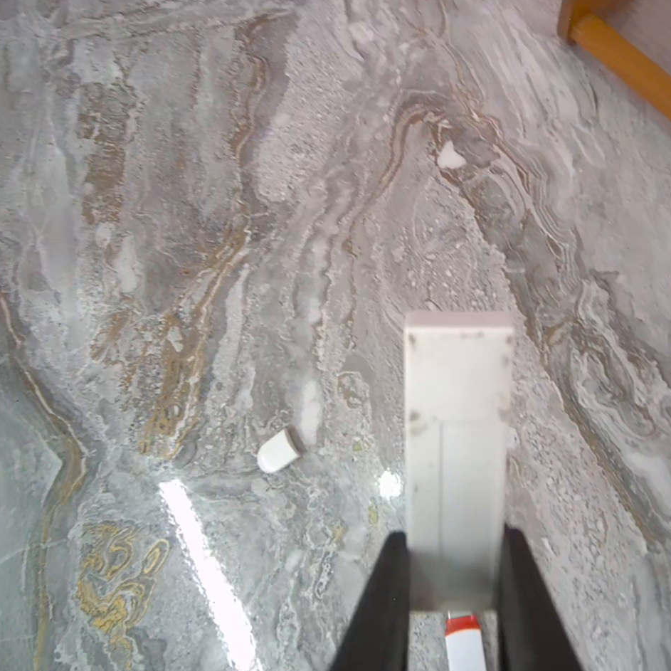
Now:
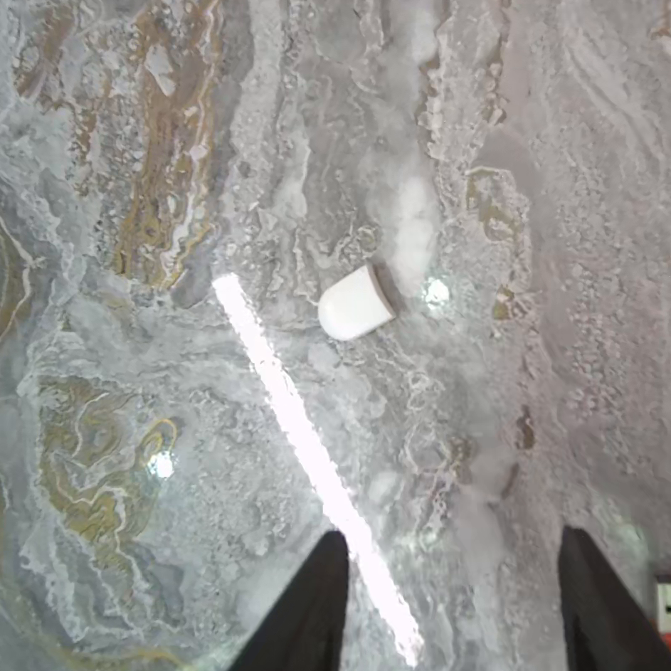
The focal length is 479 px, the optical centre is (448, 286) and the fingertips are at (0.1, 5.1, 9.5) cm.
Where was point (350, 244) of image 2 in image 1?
[276, 419]
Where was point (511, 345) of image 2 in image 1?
[363, 464]
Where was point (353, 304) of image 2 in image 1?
[276, 453]
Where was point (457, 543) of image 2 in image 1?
[337, 589]
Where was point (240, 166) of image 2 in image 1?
[216, 385]
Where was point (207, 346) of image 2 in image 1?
[192, 489]
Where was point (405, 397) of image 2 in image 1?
[306, 503]
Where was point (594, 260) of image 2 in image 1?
[402, 412]
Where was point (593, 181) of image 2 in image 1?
[400, 372]
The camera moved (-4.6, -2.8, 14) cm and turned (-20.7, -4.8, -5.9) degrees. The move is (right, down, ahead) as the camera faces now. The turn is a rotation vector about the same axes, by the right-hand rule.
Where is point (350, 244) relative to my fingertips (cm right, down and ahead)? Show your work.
Same point in image 1: (276, 419)
Lens distortion: small
Without the rotation = (276, 419) rotated by (20.7, 4.8, 5.9) degrees = (321, 226)
Disparity in x = 321 - 350 = -29 px
Pixels from centre = 321 - 448 = -127 px
Depth = (focal length * move right - pixels from centre * move ahead) / disparity = (479 * (-4.6) - (-127) * 14) / (-29) = (-2203.4 - (-1778)) / (-29) = -425.4 / (-29) = 14.7 cm
Right of the camera = (x - centre x) * depth / focal length = (350 - 448) * 14.7 / 479 = -3.0 cm
Down from the camera = (y - centre y) * depth / focal length = (244 - 286) * 14.7 / 479 = -1.3 cm
From the fingertips = (right, down, depth) - fingertips = (-3.0, -1.3, 14.7) - (0.1, 5.1, 9.5) = (-3.1, -6.4, 5.2) cm
Would the fingertips close on that exact spot? no
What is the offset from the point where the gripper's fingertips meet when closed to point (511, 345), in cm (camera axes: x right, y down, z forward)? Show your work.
Same point in image 1: (363, 464)
Lens distortion: small
Without the rotation = (363, 464) rotated by (20.7, 4.8, 5.9) degrees = (400, 276)
Disparity in x = 400 - 511 = -111 px
Pixels from centre = 400 - 448 = -48 px
Depth = (focal length * move right - pixels from centre * move ahead) / disparity = (479 * (-4.6) - (-48) * 14) / (-111) = (-2203.4 - (-672)) / (-111) = -1531.4 / (-111) = 13.8 cm
Right of the camera = (x - centre x) * depth / focal length = (511 - 448) * 13.8 / 479 = 1.8 cm
Down from the camera = (y - centre y) * depth / focal length = (345 - 286) * 13.8 / 479 = 1.7 cm
From the fingertips = (right, down, depth) - fingertips = (1.8, 1.7, 13.8) - (0.1, 5.1, 9.5) = (1.7, -3.4, 4.3) cm
Would the fingertips close on that exact spot? no
